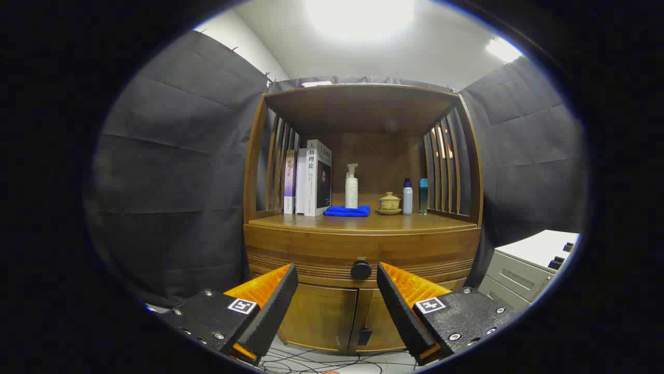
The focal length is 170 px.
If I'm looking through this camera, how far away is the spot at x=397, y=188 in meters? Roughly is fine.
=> 0.65 meters
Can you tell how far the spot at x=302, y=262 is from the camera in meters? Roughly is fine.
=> 0.32 meters
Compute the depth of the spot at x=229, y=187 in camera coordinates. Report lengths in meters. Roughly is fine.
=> 0.87 meters
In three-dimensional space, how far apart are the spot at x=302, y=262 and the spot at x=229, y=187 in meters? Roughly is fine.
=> 0.82 meters
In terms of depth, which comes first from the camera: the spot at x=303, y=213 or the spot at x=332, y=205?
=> the spot at x=303, y=213
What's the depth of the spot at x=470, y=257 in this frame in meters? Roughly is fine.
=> 0.26 meters
